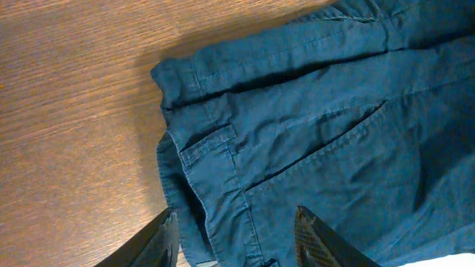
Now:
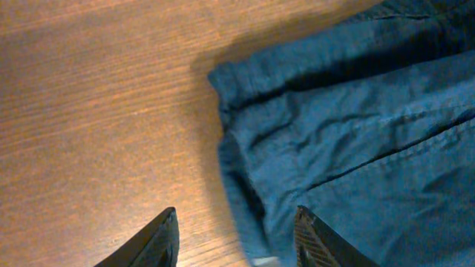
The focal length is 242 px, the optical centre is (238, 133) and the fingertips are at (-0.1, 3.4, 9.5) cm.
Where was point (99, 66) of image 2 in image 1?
[52, 68]
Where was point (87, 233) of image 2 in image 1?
[51, 243]
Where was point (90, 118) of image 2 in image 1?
[45, 123]
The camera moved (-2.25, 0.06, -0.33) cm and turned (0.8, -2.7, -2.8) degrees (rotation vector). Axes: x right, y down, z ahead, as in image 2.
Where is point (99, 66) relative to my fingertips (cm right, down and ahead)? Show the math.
Match in image 1: (52, 68)
Lens distortion: small
Corrected for the turn = (52, 68) rotated by (-0.8, 2.7, 2.8) degrees = (73, 65)
Disparity in x = 73 − 99 = -26 px
Pixels from centre = 73 − 238 = -165 px
Depth = (focal length × move right − pixels from centre × move ahead) ÷ disparity = (242 × (-2.25) − (-165) × (-0.33)) ÷ (-26) = (-544.5 − 54.45) ÷ (-26) = -598.95 ÷ (-26) = 23.0 cm
Right of the camera ≈ -13.3 cm
Down from the camera ≈ -6.5 cm
Offset = (right, down, depth) − fingertips = (-13.3, -6.5, 23.0) − (-0.1, 3.4, 9.5) = (-13.2, -9.9, 13.5) cm
Between the fingers? no
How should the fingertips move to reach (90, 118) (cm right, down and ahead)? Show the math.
Match in image 1: (45, 123)
Lens distortion: small
Corrected for the turn = (45, 123) rotated by (-0.8, 2.7, 2.8) degrees = (64, 118)
Disparity in x = 64 − 90 = -26 px
Pixels from centre = 64 − 238 = -174 px
Depth = (focal length × move right − pixels from centre × move ahead) ÷ disparity = (242 × (-2.25) − (-174) × (-0.33)) ÷ (-26) = (-544.5 − 57.42) ÷ (-26) = -601.92 ÷ (-26) = 23.2 cm
Right of the camera ≈ -14.4 cm
Down from the camera ≈ -1.5 cm
Offset = (right, down, depth) − fingertips = (-14.4, -1.5, 23.2) − (-0.1, 3.4, 9.5) = (-14.3, -4.9, 13.7) cm
Between the fingers? no
